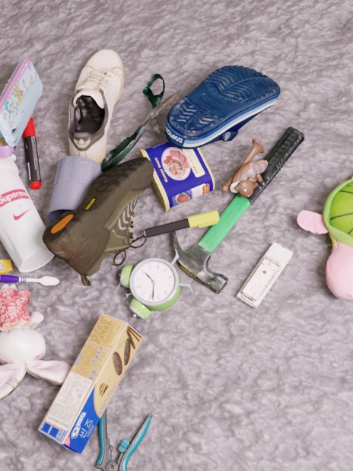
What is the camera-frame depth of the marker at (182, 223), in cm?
114.2
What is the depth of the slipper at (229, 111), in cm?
120.0
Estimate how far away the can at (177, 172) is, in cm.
119.7
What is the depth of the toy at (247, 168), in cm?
115.5
